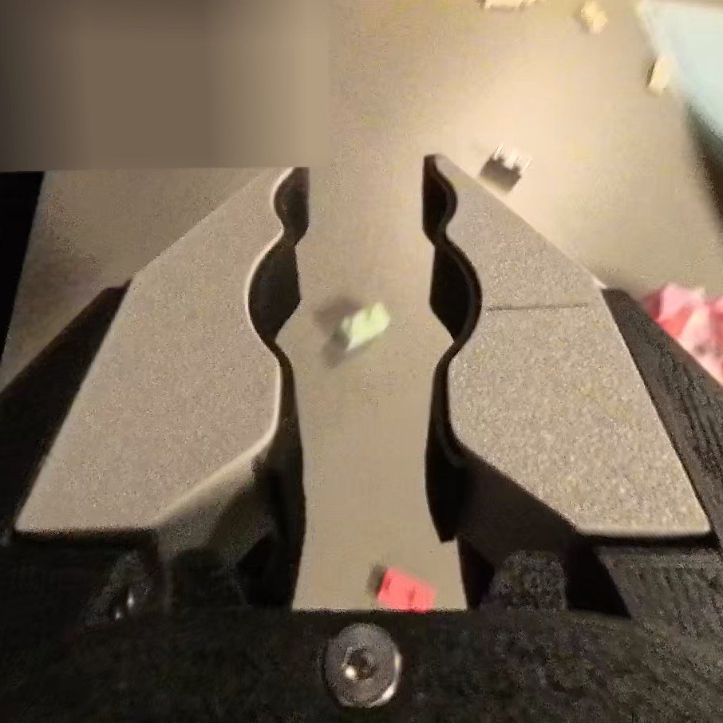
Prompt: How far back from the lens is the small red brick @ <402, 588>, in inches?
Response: Roughly 8.5 inches

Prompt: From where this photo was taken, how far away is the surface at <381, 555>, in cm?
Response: Roughly 22.1 centimeters

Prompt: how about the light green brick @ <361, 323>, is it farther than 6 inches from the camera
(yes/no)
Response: Yes

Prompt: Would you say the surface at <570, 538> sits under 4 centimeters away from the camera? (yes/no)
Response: No

